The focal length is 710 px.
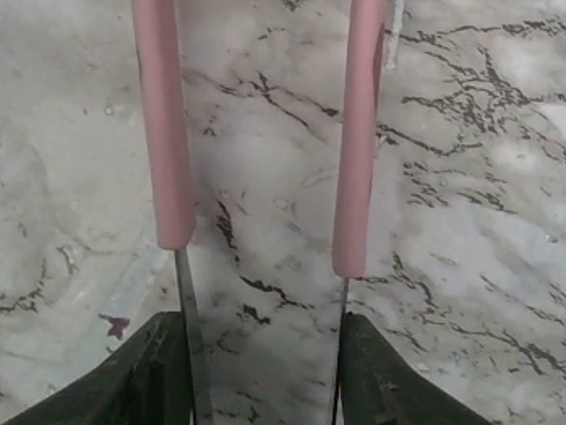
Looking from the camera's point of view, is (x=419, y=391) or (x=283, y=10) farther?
(x=283, y=10)

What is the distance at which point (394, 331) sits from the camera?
0.158m

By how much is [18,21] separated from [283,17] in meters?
0.054

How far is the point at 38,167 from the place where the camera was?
151 mm

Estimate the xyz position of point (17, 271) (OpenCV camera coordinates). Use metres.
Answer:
(-0.058, 0.013, 0.154)

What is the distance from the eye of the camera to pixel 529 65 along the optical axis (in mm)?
149

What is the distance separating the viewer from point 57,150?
0.150 meters

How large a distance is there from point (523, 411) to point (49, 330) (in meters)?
0.110

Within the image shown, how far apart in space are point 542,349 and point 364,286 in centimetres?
4.4

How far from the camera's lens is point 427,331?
0.158 meters

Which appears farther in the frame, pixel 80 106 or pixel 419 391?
pixel 80 106

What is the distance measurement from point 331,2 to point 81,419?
0.097 metres

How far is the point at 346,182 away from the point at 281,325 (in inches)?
1.39

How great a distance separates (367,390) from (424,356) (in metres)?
0.059

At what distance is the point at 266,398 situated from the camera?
6.28 inches

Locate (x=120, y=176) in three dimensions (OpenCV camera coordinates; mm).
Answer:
(-35, -8, 151)

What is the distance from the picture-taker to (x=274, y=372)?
159 millimetres

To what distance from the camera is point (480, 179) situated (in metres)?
0.152

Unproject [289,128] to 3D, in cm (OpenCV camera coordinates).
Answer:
(0.1, -1.8, 15.0)

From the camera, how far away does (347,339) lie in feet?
0.429
